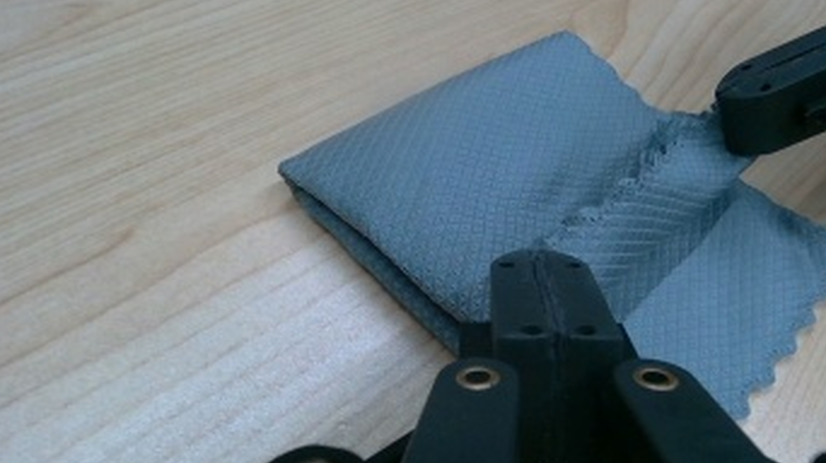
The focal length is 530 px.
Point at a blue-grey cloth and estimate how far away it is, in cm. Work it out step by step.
Location: (527, 157)
Endpoints: (431, 90), (749, 389)
Apparent span = sqrt((749 - 431)^2 + (389 - 90)^2) = 436 px
Physical span ≈ 11.5 cm
Distance from the camera = focal length * physical span / apparent span = 530 * 11.5 / 436 = 14.0 cm
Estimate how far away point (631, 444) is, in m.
0.06
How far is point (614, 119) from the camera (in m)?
0.17
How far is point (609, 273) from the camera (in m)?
0.13
